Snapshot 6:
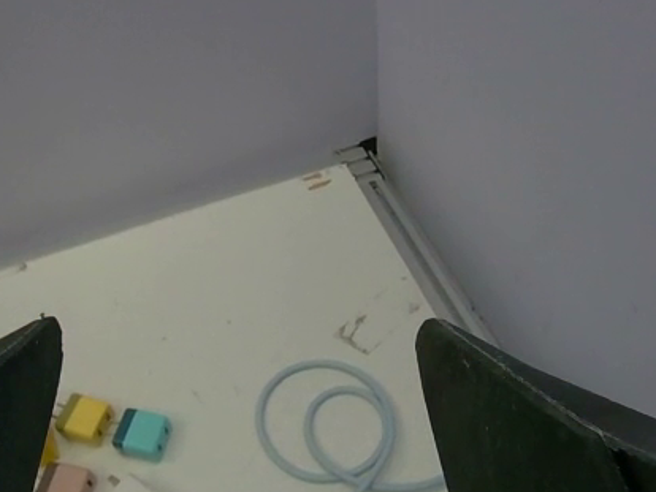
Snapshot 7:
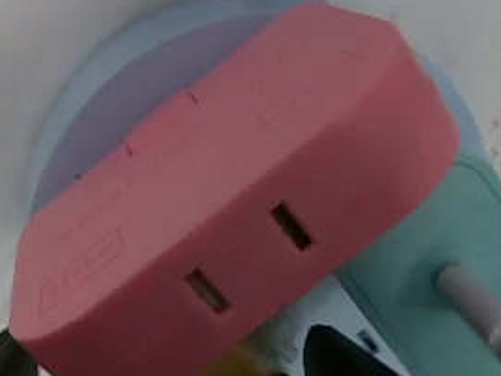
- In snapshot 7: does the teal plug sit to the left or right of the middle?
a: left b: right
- b
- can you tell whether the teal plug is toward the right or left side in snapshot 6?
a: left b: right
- a
